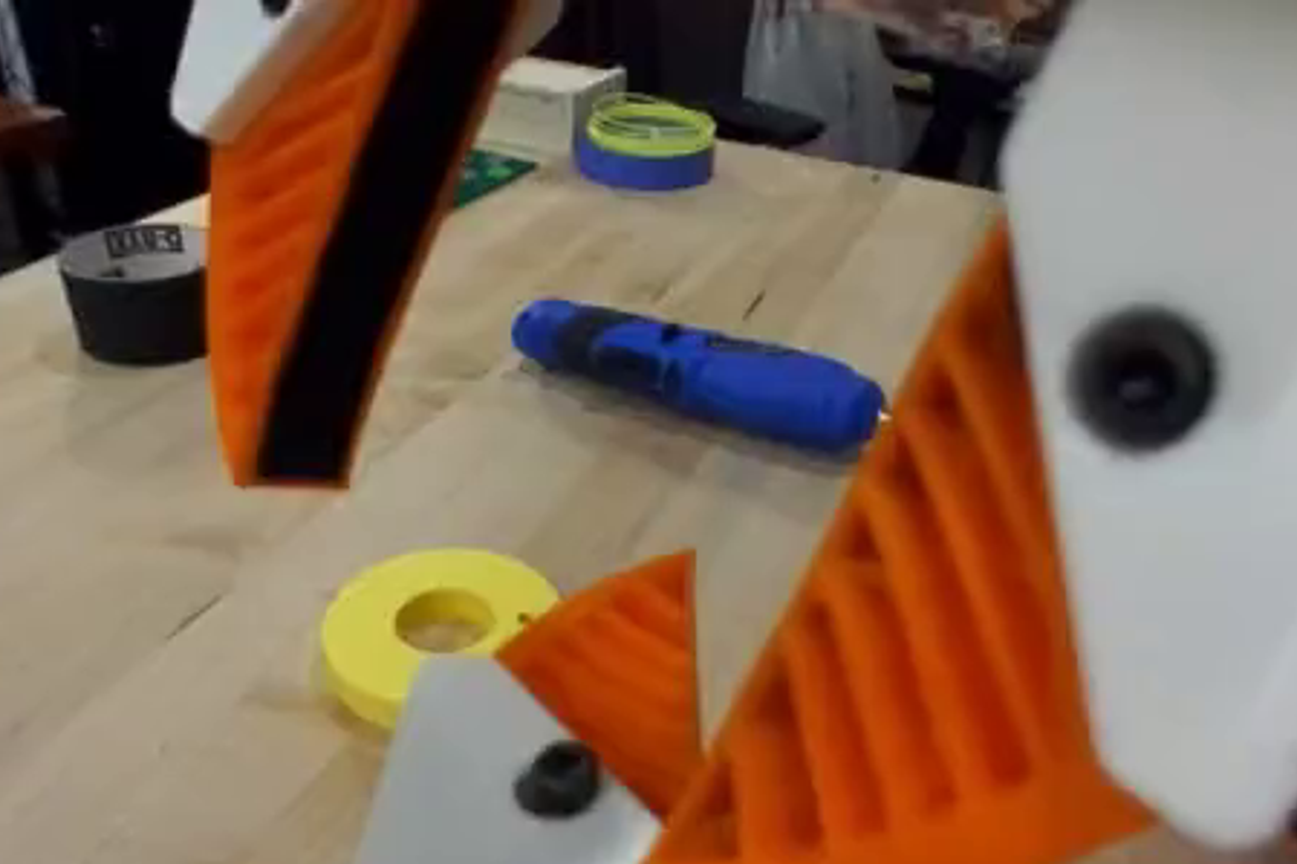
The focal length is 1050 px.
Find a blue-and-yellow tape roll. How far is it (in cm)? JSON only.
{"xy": [648, 143], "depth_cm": 84.8}
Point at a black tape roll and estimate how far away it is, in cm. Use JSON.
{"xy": [137, 290], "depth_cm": 54.3}
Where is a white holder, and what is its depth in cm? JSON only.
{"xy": [541, 114], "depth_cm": 88.9}
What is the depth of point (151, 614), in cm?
41.0
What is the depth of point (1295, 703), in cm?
7.5
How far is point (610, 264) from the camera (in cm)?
72.8
